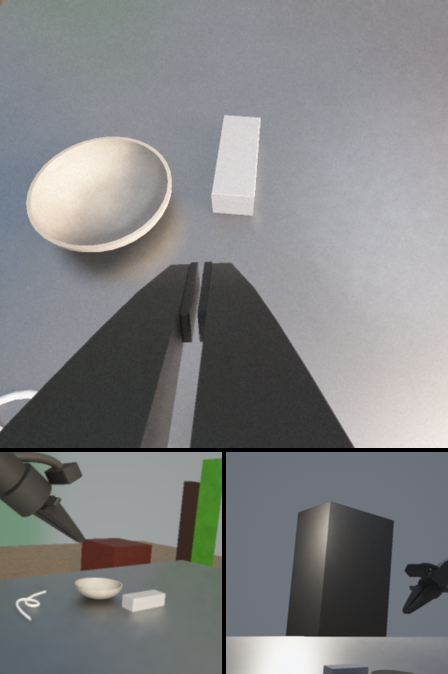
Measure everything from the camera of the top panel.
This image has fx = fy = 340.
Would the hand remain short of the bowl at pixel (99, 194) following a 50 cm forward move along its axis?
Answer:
no
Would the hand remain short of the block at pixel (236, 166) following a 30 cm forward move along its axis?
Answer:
no
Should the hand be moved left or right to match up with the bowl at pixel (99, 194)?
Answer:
left
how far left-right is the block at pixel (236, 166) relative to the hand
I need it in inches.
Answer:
right 0.6 in
